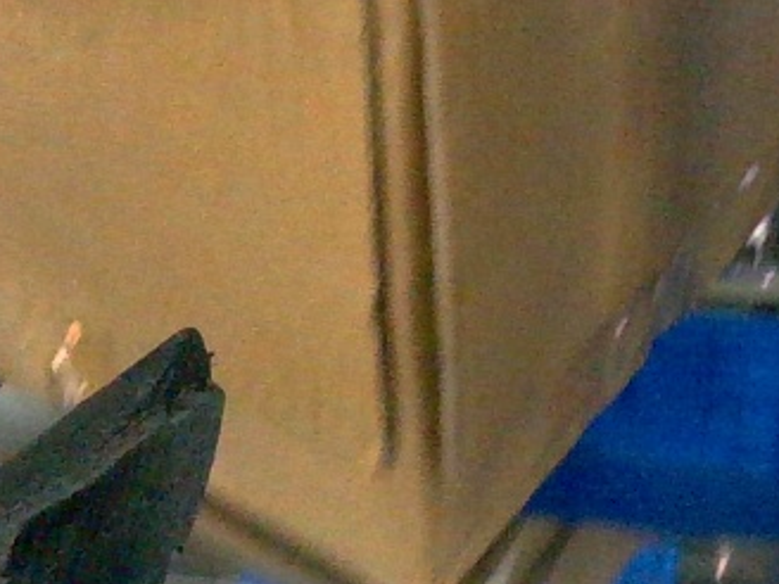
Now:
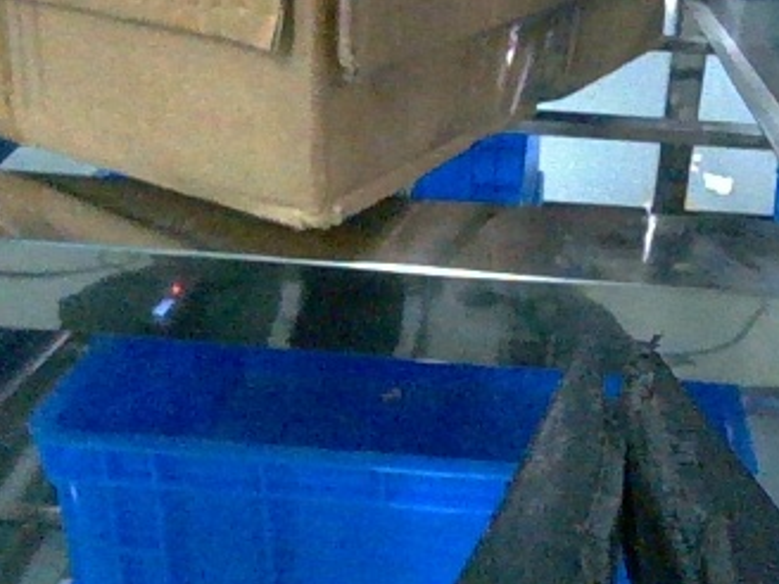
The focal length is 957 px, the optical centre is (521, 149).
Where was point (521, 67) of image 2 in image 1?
[631, 334]
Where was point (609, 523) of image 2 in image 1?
on the gripper
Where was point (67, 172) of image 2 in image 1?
hidden
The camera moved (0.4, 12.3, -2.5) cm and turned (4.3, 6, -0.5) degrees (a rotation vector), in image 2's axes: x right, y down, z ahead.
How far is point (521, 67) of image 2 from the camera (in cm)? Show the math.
In image 1: (631, 334)
Lens distortion: small
With the camera's turn undone = (631, 334) rotated by (-4.3, -6, 0.5) degrees = (529, 409)
Shift in y = 409 - 67 = 342 px
Pixels from centre = 409 - 149 = 260 px
Depth = (focal length * move down - pixels from centre * move ahead) / shift = (957 * 12.3 - 260 * (-2.5)) / 342 = (11771.1 - (-650)) / 342 = 12421.1 / 342 = 36.3 cm
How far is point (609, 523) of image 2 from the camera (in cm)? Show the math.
In image 1: it moves with the camera, so can't triangulate
Estimated depth: about 7.8 cm
